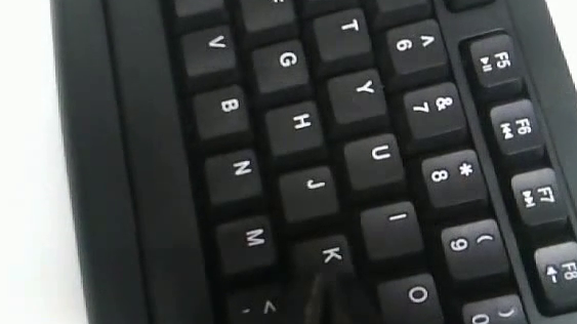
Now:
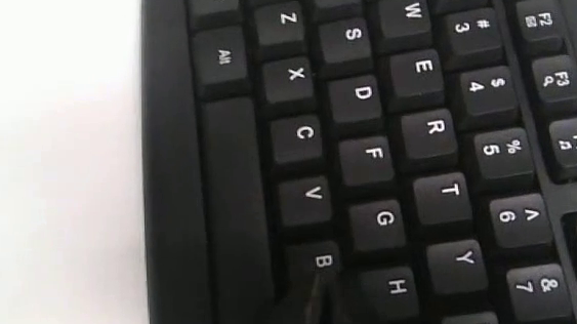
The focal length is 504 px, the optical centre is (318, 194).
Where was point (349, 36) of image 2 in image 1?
out of view
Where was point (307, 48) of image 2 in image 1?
out of view
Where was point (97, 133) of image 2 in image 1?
[10, 18]
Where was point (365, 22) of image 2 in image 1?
out of view
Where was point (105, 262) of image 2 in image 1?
[26, 140]
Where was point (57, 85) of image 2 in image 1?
out of view
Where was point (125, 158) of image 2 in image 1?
[39, 39]
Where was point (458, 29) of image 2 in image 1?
out of view
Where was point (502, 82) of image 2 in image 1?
out of view
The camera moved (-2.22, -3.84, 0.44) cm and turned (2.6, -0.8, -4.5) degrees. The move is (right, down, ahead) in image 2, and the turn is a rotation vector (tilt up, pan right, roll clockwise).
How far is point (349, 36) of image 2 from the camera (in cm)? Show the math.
In image 1: out of view, so can't triangulate
Depth ~ 15.2 cm
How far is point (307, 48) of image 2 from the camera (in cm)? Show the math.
In image 1: out of view, so can't triangulate
Depth ~ 15.4 cm
